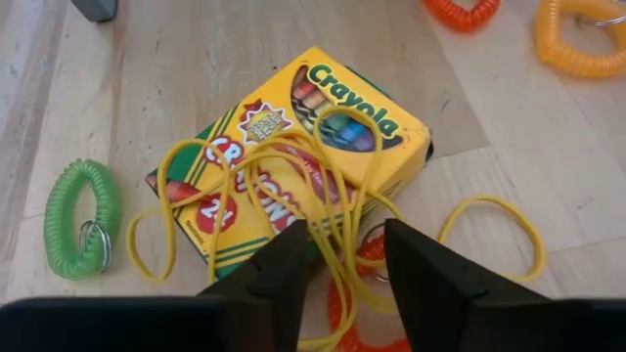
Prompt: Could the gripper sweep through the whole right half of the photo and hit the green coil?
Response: no

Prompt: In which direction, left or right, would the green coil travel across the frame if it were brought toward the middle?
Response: right

